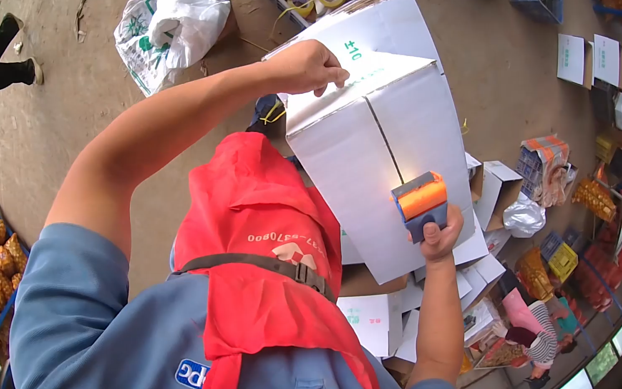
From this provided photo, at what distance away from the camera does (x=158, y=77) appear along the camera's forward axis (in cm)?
83.6

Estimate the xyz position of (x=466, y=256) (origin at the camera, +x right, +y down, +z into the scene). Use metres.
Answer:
(0.884, 0.365, 1.239)

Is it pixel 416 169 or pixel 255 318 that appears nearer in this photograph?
pixel 255 318

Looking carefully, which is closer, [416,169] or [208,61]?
[416,169]

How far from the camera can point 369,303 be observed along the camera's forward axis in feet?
3.387

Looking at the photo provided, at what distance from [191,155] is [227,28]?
2.334ft

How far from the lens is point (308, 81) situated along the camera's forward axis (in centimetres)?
30.4

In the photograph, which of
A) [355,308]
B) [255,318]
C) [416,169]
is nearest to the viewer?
[255,318]

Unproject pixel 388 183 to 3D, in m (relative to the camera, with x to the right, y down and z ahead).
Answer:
(0.122, -0.016, 0.393)

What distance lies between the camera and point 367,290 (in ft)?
3.665

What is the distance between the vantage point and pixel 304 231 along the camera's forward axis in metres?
0.423

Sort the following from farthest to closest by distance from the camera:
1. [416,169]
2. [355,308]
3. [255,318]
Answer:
[355,308], [416,169], [255,318]

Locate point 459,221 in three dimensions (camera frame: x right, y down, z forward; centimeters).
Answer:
(21.7, 4.3, 32.9)

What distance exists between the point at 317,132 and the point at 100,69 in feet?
4.728

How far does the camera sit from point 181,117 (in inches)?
9.72

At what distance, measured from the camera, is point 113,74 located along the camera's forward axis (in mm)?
1009

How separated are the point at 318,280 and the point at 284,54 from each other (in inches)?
12.49

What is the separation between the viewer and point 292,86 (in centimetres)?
29.8

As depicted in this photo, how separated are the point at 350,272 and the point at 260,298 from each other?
38.31 inches

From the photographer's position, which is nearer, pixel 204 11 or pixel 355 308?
pixel 204 11

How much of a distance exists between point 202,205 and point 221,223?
0.079 m

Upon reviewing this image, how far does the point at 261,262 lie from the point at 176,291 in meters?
0.155

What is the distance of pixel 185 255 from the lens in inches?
16.03
